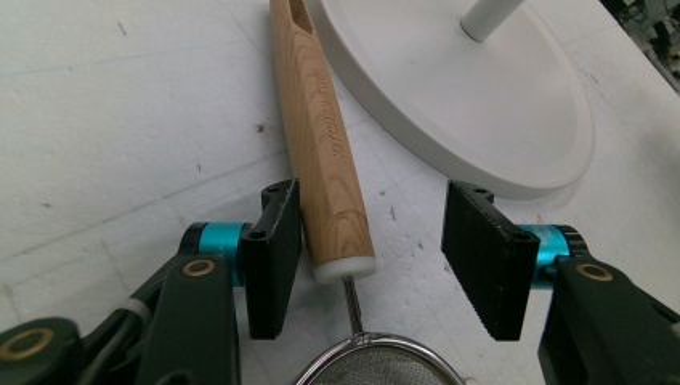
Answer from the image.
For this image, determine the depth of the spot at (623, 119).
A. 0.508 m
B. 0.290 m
B.
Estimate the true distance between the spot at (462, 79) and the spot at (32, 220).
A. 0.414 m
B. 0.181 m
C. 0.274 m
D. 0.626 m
B.
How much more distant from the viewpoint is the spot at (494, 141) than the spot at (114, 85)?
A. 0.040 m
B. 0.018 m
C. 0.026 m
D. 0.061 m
D.
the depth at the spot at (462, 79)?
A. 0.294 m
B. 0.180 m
B.
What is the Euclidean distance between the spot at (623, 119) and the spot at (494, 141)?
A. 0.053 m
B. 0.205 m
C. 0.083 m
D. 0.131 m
B.
